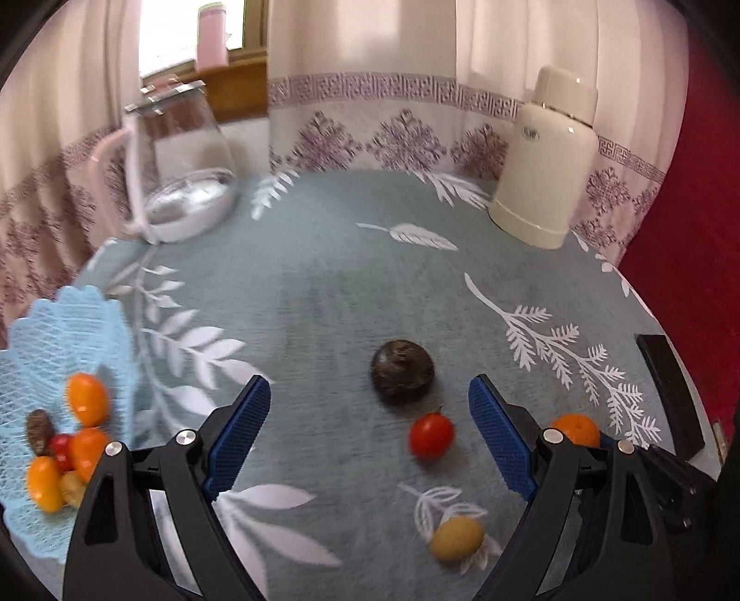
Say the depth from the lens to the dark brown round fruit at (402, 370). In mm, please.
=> 168
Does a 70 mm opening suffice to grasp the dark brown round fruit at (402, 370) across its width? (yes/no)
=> Yes
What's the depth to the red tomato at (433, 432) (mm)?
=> 140
